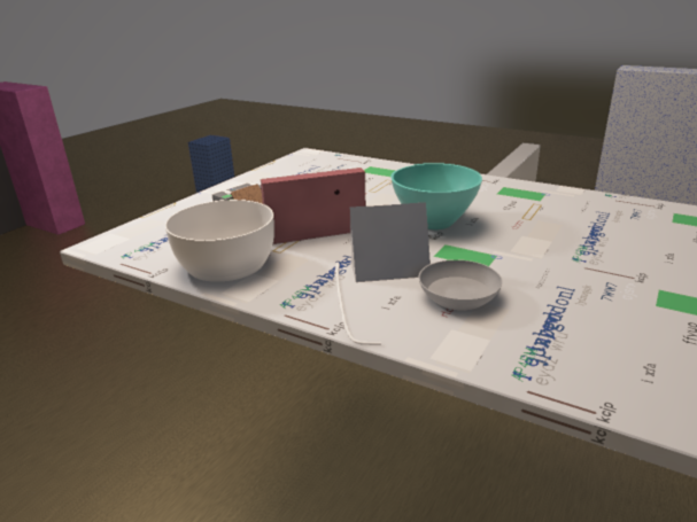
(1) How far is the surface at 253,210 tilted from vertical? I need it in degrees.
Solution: 2
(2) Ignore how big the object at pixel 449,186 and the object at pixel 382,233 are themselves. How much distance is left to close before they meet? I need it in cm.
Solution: 8.6
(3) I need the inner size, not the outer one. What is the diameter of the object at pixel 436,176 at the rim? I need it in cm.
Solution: 17.0
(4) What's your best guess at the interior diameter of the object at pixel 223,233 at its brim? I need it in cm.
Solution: 17.6
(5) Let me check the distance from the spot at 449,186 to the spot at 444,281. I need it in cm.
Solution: 33.0
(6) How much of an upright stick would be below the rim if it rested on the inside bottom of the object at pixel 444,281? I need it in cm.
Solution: 2.4
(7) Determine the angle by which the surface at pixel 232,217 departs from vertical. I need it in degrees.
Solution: 8
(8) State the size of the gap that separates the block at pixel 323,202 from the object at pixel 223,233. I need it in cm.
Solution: 0.9
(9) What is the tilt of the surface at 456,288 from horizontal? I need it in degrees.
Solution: 0
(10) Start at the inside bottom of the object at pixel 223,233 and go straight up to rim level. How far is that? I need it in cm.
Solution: 7.9
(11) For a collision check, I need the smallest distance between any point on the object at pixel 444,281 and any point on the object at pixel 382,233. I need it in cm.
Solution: 2.1
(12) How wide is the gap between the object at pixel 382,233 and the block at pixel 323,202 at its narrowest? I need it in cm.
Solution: 13.8
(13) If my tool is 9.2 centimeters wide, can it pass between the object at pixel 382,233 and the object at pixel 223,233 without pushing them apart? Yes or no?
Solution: yes
